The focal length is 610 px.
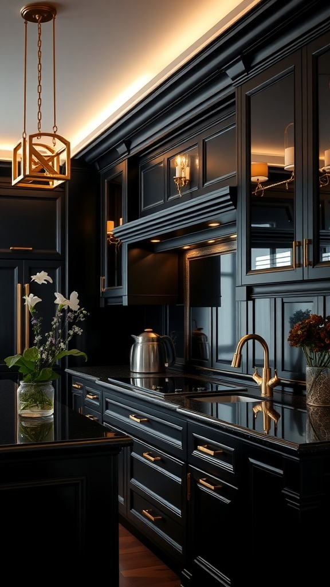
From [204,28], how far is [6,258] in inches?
104

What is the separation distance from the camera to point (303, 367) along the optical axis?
316cm

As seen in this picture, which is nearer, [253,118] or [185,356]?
[253,118]

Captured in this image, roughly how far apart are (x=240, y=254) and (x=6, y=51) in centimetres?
184

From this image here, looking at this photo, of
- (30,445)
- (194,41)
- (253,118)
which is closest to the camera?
(30,445)

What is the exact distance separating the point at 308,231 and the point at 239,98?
0.88 m

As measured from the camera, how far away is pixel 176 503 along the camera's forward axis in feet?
9.98

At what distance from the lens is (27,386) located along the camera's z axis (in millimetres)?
2297

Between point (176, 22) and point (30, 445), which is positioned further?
point (176, 22)

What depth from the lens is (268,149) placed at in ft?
8.86

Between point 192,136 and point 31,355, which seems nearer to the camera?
point 31,355

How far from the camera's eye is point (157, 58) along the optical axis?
364 centimetres

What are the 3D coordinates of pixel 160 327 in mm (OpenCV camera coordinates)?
(-40, 277, 4984)

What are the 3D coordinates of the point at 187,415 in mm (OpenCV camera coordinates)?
(101, 557, 2801)

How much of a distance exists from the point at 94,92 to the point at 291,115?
2.00 metres

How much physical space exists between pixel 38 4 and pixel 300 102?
1.40 meters

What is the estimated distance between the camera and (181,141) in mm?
3879

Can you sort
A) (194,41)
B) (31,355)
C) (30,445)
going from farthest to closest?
(194,41) > (31,355) > (30,445)

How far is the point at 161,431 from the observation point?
10.5ft

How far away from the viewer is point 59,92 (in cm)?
414

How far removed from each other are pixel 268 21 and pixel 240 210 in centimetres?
82

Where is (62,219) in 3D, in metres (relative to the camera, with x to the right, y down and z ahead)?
(-0.88, -0.63, 5.25)

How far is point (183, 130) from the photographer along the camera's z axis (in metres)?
3.83
